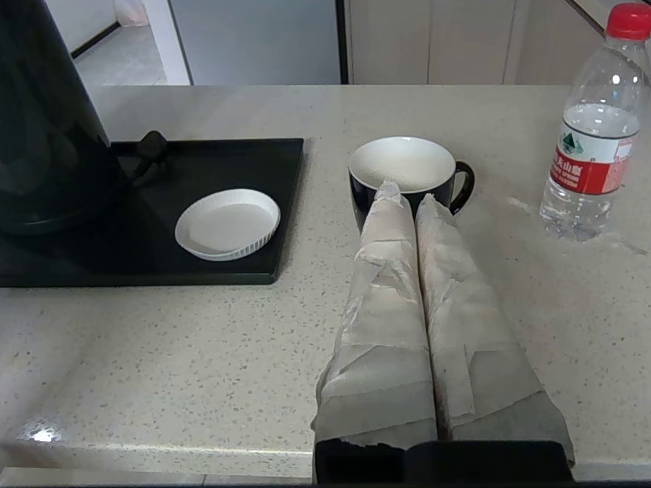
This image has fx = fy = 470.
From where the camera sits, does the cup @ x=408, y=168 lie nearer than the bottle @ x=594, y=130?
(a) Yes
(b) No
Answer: b
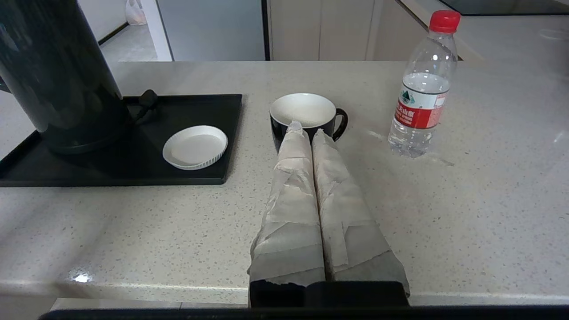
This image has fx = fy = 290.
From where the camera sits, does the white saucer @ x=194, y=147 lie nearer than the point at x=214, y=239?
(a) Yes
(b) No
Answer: b
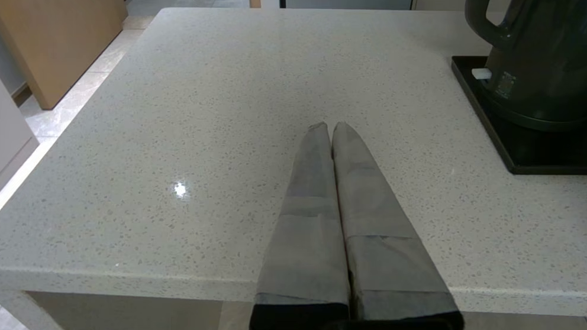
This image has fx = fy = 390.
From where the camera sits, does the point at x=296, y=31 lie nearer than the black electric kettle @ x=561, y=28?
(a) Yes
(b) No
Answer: b
